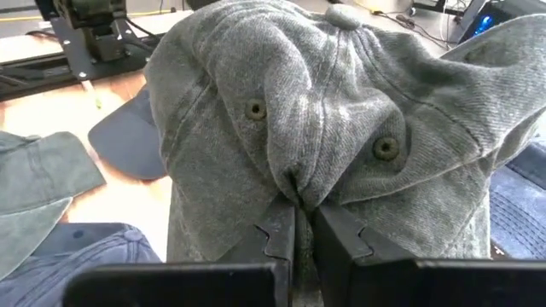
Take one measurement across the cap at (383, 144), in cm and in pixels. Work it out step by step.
Actual size ≈ 14.3 cm
Endpoints: (159, 132), (516, 152)
Apparent size = sqrt((516 - 159)^2 + (152 - 132)^2) = 358 px
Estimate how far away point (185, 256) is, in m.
0.129
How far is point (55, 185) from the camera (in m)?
0.319
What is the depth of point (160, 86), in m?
0.120
